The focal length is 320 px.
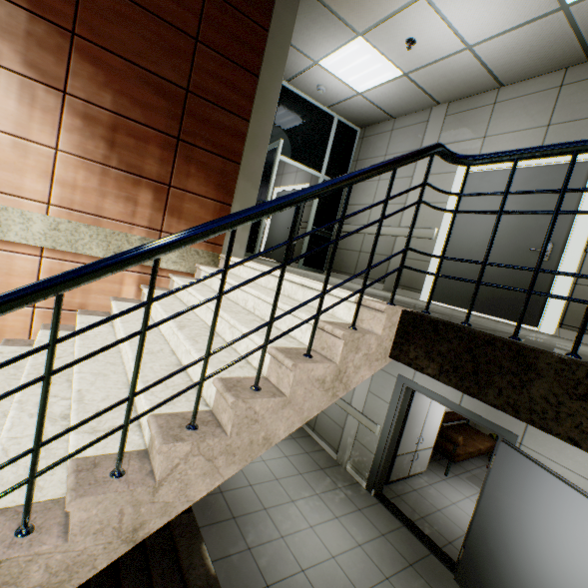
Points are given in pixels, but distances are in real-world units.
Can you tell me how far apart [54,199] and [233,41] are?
2521 mm

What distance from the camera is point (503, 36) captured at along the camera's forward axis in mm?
3868

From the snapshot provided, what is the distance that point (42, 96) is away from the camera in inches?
112

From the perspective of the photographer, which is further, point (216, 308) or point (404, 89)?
point (404, 89)

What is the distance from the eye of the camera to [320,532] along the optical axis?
4454 mm

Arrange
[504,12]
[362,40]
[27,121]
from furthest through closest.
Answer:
[362,40] → [504,12] → [27,121]

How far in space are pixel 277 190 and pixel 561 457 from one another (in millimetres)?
8787

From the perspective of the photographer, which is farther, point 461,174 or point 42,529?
point 461,174

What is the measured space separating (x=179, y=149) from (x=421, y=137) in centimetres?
437

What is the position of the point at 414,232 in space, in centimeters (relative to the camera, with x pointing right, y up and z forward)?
(209, 106, 555)

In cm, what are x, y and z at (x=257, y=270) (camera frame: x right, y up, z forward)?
(-36, 23, 317)

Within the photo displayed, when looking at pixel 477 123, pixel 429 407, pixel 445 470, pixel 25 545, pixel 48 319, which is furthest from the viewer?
pixel 445 470

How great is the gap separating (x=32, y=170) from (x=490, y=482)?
608 cm

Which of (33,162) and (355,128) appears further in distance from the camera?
(355,128)

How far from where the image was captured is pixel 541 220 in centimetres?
406

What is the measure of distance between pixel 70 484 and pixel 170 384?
637 millimetres

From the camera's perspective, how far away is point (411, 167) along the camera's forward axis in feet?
19.2

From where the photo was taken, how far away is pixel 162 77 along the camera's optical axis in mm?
3300

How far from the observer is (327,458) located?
6276 millimetres

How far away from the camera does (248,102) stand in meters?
3.81

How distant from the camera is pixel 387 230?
6039mm

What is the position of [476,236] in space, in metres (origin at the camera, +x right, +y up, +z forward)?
(2.68, 0.84, 4.70)

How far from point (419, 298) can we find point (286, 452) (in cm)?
385
